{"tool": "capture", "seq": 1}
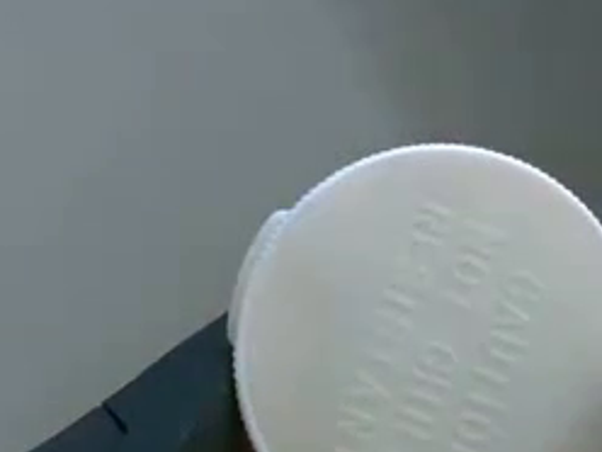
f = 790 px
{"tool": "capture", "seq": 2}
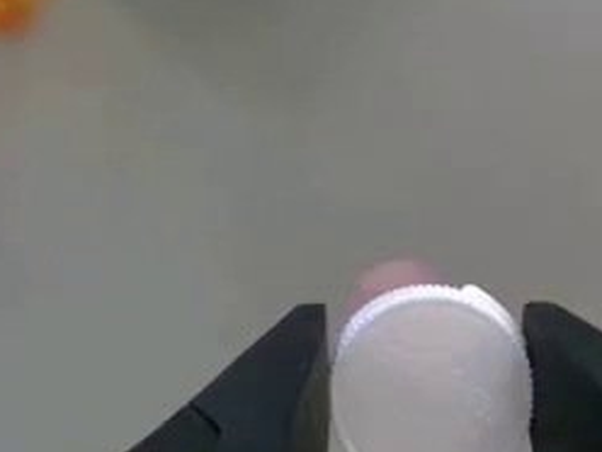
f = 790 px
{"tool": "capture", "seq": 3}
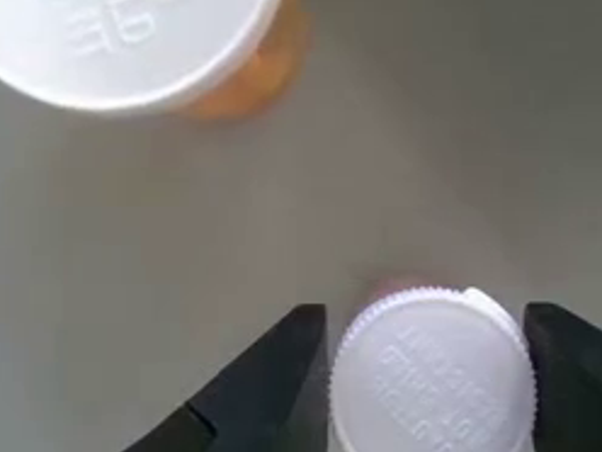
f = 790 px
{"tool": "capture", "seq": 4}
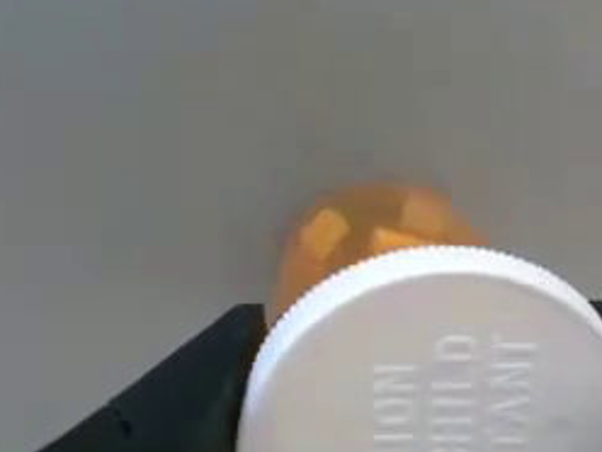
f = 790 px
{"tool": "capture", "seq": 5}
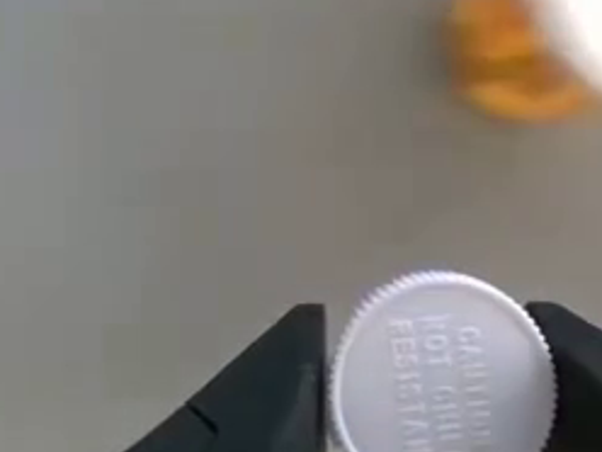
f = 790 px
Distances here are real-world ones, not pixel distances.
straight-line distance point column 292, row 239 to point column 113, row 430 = 5.4 centimetres
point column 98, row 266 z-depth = 16.9 centimetres
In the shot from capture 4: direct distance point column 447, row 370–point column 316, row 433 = 1.4 centimetres
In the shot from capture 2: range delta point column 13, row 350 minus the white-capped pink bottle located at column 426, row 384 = 15.5 centimetres
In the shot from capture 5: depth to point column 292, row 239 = 17.3 centimetres
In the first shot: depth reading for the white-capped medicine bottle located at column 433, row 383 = 7.7 centimetres
